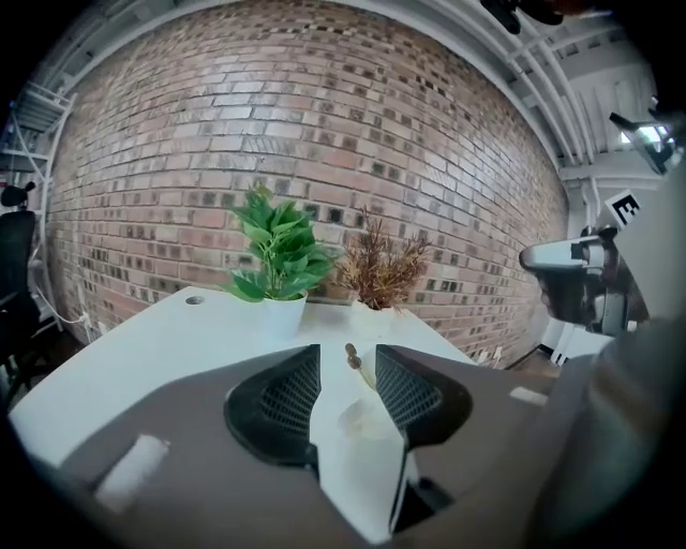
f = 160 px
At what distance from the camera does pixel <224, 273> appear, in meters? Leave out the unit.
0.441
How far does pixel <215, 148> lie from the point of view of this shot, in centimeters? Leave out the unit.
34.9
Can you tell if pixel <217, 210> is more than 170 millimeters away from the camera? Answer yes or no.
yes
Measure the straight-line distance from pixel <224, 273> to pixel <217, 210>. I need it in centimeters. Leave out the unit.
19.7
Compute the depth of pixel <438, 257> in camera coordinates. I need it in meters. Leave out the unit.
0.597
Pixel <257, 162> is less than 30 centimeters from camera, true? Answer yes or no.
no
